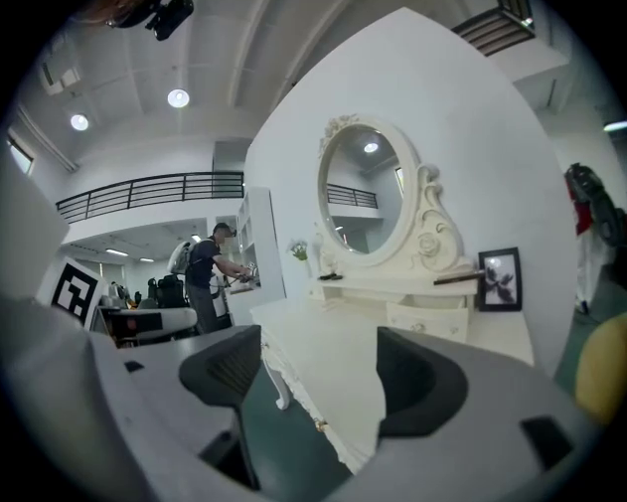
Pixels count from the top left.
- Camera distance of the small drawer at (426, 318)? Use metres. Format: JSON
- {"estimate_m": 0.221}
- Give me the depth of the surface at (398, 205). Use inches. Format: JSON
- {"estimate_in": 18.2}
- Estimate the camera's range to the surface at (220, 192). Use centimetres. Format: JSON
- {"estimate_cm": 327.8}
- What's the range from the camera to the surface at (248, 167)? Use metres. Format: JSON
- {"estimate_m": 2.884}
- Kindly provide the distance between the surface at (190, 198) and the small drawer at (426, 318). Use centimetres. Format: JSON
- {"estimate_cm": 434.8}
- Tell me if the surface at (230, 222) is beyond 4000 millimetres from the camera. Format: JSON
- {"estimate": false}
